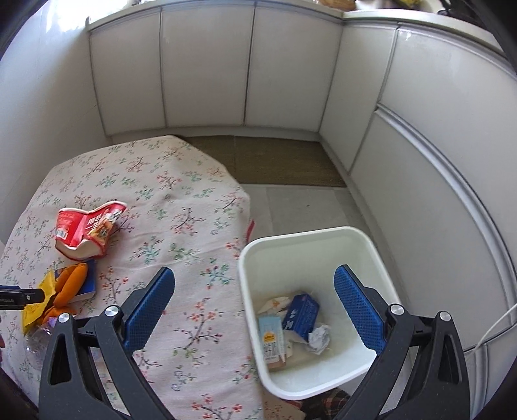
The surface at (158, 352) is 0.0 cm above the work surface.
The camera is 23.5 cm above the work surface.
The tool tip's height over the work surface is 11.4 cm.
